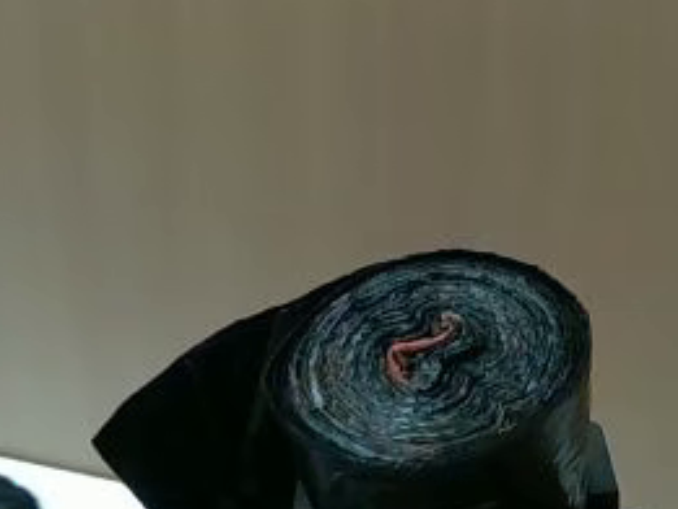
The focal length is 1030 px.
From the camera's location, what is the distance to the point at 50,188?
1.967 ft

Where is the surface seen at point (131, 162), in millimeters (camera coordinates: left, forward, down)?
(113, 572, -52)

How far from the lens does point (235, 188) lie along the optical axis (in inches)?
21.78

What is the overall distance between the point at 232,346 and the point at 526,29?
0.35 m

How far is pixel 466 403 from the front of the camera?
123 millimetres

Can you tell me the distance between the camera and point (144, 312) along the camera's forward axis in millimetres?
612

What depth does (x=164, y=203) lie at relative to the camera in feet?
1.89

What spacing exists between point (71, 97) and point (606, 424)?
1.101 ft

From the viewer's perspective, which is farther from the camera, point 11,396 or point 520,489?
point 11,396

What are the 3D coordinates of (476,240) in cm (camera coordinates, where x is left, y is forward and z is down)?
(-7.0, 51.3, -0.8)

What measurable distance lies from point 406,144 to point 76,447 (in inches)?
12.42

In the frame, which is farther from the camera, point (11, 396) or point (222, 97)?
point (11, 396)

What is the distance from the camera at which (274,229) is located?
0.56 m

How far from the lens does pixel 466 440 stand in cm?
11.8

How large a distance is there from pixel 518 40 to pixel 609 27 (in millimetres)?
42

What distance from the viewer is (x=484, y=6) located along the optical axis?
1.513 feet

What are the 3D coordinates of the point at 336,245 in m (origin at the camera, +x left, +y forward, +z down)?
(0.000, 0.545, -0.006)

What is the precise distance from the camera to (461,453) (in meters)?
0.12

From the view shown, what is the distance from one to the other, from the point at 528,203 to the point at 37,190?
0.941 feet

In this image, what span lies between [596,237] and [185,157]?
0.22 m

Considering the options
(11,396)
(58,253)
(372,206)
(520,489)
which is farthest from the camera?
(11,396)

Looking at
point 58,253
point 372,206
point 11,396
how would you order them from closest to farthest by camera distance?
1. point 372,206
2. point 58,253
3. point 11,396
